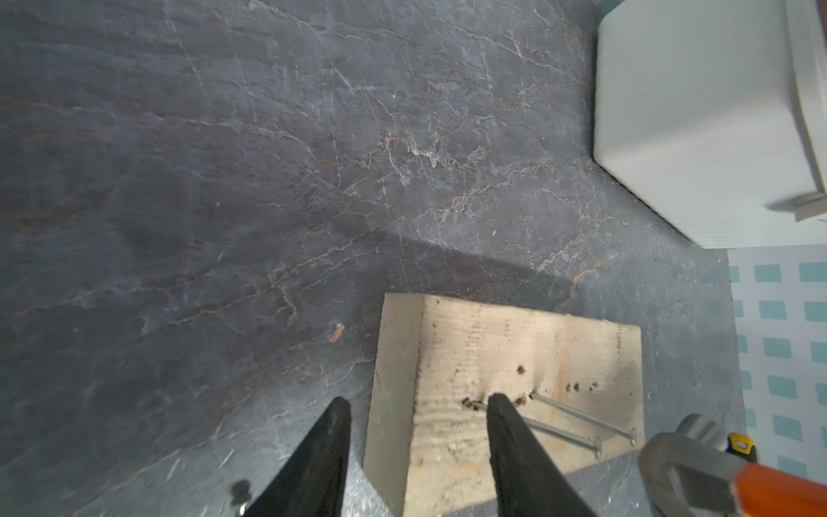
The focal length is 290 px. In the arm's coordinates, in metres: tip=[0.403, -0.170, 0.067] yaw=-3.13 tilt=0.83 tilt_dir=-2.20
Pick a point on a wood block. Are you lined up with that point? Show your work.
Wood block: at (458, 349)
Spot straight below the gripper: (357, 379)
Offset right in the picture ≈ 0.030 m
Offset up in the picture ≈ 0.016 m
Picture right, in the arm's axes = (cos(yaw), sin(yaw)) = (cos(-3.13), sin(-3.13)) = (-1.000, -0.012)
Picture up, in the arm's axes = (-sin(yaw), cos(yaw)) = (0.012, -1.000)
Move = offset right × picture right + offset up × picture up = 0.030 × (-1.000, -0.012) + 0.016 × (0.012, -1.000) = (-0.030, -0.016) m
Goal = tip + move = (0.403, -0.170) + (-0.030, -0.016) = (0.373, -0.186) m
Distance to move = √((-0.030)² + (-0.016)²) = 0.034 m
Lined up (within 0.02 m)? 0.034 ≥ 0.02, so no
